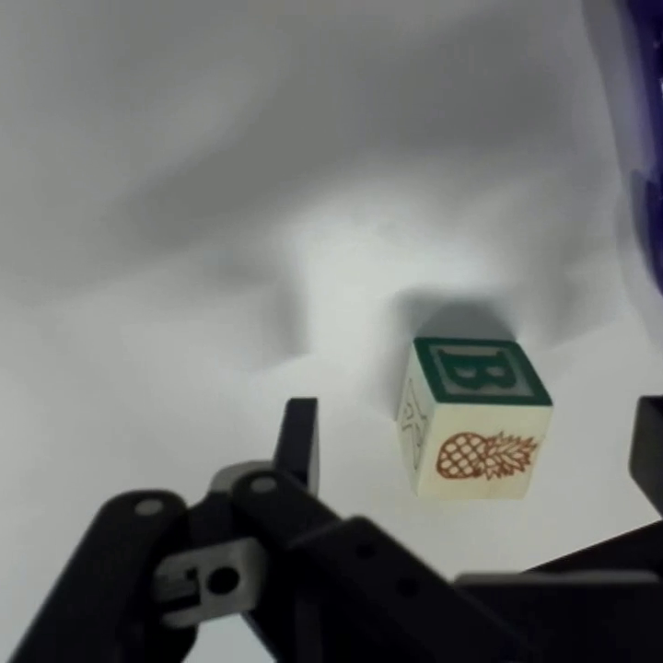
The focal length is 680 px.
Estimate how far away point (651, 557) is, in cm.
23.8
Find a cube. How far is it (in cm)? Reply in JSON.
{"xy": [475, 401], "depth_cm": 15.9}
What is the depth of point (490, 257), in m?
0.17
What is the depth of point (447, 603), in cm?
8.2
